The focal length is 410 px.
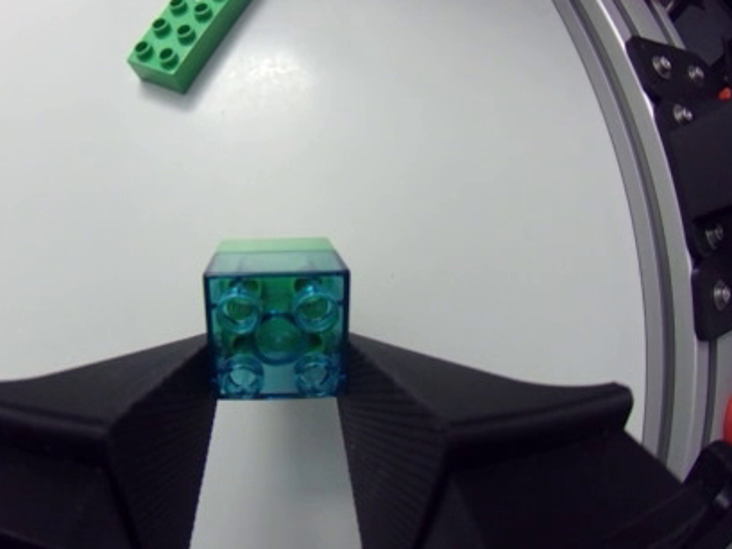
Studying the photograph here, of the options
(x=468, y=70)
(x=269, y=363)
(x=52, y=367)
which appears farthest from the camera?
(x=468, y=70)

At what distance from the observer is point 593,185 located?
19.1cm

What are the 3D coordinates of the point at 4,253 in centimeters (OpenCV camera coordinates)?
(-18.6, -0.6, 15.0)

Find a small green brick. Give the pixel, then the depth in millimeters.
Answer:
(276, 245), 109 millimeters

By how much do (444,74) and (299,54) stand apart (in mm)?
75

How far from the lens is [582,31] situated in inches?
7.48

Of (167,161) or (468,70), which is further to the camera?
(468,70)

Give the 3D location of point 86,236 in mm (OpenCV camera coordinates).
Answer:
(-130, -15, 158)

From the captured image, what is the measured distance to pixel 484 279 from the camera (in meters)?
0.178

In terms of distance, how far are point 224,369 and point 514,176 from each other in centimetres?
15.9

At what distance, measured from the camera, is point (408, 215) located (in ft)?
0.580

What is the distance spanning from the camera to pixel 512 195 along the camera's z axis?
0.603 ft

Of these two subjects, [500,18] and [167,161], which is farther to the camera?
[500,18]

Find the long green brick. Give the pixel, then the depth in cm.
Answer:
(199,13), 15.3 cm

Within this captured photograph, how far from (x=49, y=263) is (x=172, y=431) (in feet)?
0.508

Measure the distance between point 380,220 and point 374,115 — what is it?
0.051m

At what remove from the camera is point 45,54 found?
16.3 centimetres

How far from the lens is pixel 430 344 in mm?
172

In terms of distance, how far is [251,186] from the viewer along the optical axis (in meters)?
0.170
